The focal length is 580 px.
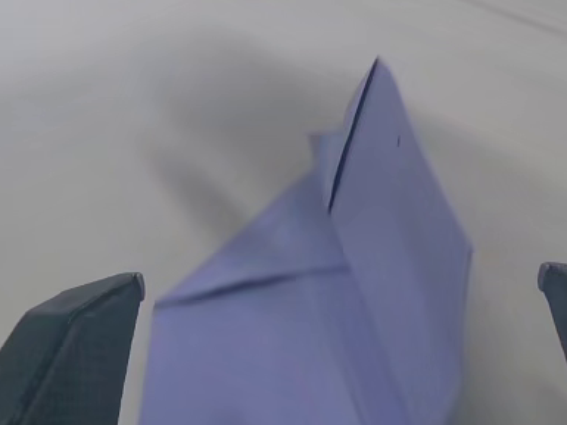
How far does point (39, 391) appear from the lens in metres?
0.06

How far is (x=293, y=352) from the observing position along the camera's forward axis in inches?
6.04

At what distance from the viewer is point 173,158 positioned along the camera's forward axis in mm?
258

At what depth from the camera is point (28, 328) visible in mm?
73

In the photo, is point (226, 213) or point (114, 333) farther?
point (226, 213)

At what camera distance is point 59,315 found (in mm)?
75

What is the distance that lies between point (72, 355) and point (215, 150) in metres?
0.19

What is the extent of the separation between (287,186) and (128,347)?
13.1cm

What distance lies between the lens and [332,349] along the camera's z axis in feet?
0.50

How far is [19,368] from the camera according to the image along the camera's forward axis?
0.07 meters

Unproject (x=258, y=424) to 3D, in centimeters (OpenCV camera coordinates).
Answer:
(-0.6, 5.1, 13.8)

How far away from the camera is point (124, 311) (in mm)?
95

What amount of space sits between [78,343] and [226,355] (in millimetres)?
86

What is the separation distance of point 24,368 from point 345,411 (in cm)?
8.9

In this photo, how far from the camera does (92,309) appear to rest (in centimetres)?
8.1

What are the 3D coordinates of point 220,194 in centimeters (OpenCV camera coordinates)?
(-2.5, -0.7, 22.8)

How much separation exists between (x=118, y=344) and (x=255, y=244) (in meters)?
0.10

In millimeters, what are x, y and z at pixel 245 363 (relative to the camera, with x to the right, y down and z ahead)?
(-10, 40, 154)
